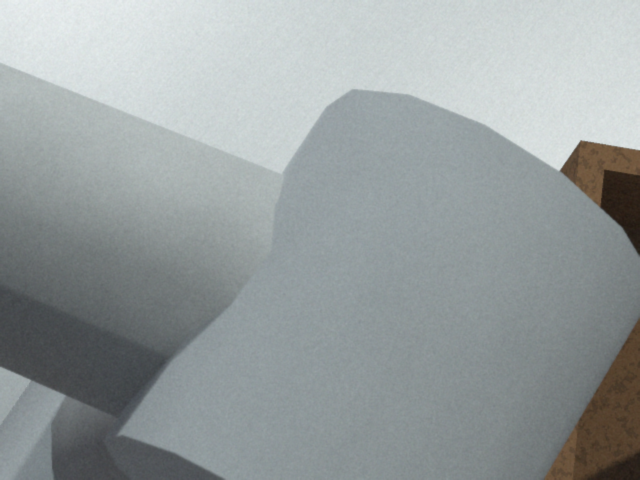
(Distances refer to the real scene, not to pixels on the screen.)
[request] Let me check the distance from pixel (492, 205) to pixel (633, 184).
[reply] approximately 492 millimeters
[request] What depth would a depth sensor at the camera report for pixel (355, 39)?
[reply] approximately 1005 millimeters
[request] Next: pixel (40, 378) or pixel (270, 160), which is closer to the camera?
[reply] pixel (40, 378)
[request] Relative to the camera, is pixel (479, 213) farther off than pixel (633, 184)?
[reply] no
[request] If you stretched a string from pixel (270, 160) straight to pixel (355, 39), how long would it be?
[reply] approximately 73 millimeters
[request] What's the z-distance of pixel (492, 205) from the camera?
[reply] approximately 452 millimeters
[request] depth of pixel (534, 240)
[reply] approximately 452 millimeters
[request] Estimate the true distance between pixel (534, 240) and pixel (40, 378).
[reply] approximately 118 millimeters
